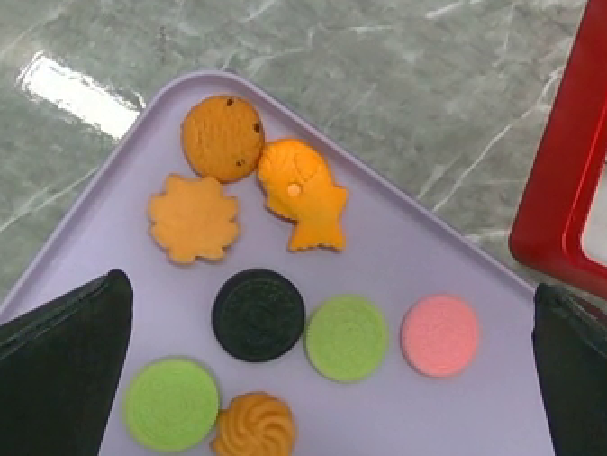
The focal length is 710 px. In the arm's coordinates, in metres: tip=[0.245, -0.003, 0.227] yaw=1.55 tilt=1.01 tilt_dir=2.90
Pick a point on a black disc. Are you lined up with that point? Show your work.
Black disc: pixel (258, 310)
Going straight down, the gripper lands at: (207, 281)
Error right in the picture ≈ 0.024 m
Error up in the picture ≈ -0.014 m
Picture right, in the arm's axes = (cos(yaw), sin(yaw)) = (cos(1.55), sin(1.55)) = (0.021, 1.000)
Picture up, in the arm's axes = (-sin(yaw), cos(yaw)) = (-1.000, 0.021)
Move = error right × picture right + error up × picture up = 0.024 × (0.021, 1.000) + (-0.014) × (-1.000, 0.021) = (0.015, 0.024) m
Goal = tip + move = (0.245, -0.003) + (0.015, 0.024) = (0.260, 0.021) m
Distance to move = √(0.015² + 0.024²) = 0.028 m
Lined up (within 0.02 m)? 0.028 ≥ 0.02, so no
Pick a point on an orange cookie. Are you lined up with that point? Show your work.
Orange cookie: pixel (222, 130)
Going straight down, the gripper lands at: (207, 281)
Error right in the picture ≈ 0.004 m
Error up in the picture ≈ 0.074 m
Picture right, in the arm's axes = (cos(yaw), sin(yaw)) = (cos(1.55), sin(1.55)) = (0.021, 1.000)
Picture up, in the arm's axes = (-sin(yaw), cos(yaw)) = (-1.000, 0.021)
Move = error right × picture right + error up × picture up = 0.004 × (0.021, 1.000) + 0.074 × (-1.000, 0.021) = (-0.074, 0.006) m
Goal = tip + move = (0.245, -0.003) + (-0.074, 0.006) = (0.171, 0.003) m
Distance to move = √((-0.074)² + 0.006²) = 0.074 m
Lined up (within 0.02 m)? 0.074 ≥ 0.02, so no
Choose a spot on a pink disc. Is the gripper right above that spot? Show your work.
Pink disc: pixel (438, 332)
Going straight down, the gripper lands at: (207, 281)
Error right in the picture ≈ 0.124 m
Error up in the picture ≈ -0.026 m
Picture right, in the arm's axes = (cos(yaw), sin(yaw)) = (cos(1.55), sin(1.55)) = (0.021, 1.000)
Picture up, in the arm's axes = (-sin(yaw), cos(yaw)) = (-1.000, 0.021)
Move = error right × picture right + error up × picture up = 0.124 × (0.021, 1.000) + (-0.026) × (-1.000, 0.021) = (0.029, 0.123) m
Goal = tip + move = (0.245, -0.003) + (0.029, 0.123) = (0.274, 0.120) m
Distance to move = √(0.029² + 0.123²) = 0.126 m
Lined up (within 0.02 m)? 0.126 ≥ 0.02, so no
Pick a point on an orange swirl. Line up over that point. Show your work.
Orange swirl: pixel (254, 440)
Going straight down, the gripper lands at: (207, 281)
Error right in the picture ≈ 0.025 m
Error up in the picture ≈ -0.077 m
Picture right, in the arm's axes = (cos(yaw), sin(yaw)) = (cos(1.55), sin(1.55)) = (0.021, 1.000)
Picture up, in the arm's axes = (-sin(yaw), cos(yaw)) = (-1.000, 0.021)
Move = error right × picture right + error up × picture up = 0.025 × (0.021, 1.000) + (-0.077) × (-1.000, 0.021) = (0.078, 0.023) m
Goal = tip + move = (0.245, -0.003) + (0.078, 0.023) = (0.323, 0.020) m
Distance to move = √(0.078² + 0.023²) = 0.081 m
Lined up already (within 0.02 m)? 0.081 ≥ 0.02, so no
